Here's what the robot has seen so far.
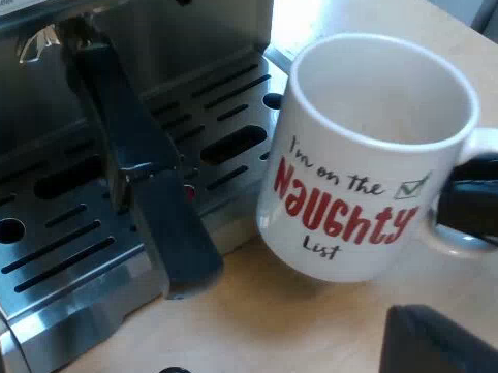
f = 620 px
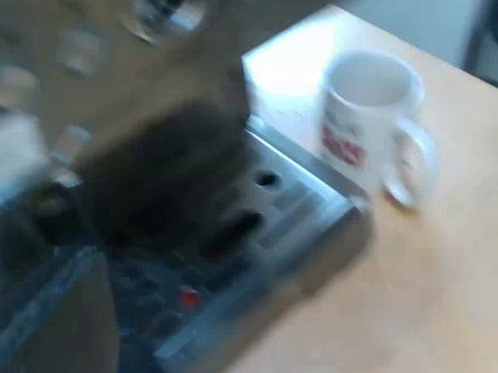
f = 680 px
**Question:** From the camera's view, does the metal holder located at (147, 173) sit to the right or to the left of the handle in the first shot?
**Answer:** Left

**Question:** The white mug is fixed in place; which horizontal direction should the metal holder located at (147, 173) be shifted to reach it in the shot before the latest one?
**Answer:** Right

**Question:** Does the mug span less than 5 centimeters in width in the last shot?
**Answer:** No

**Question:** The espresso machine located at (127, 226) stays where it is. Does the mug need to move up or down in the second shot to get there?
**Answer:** Down

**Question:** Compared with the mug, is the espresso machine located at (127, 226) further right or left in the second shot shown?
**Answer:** Left

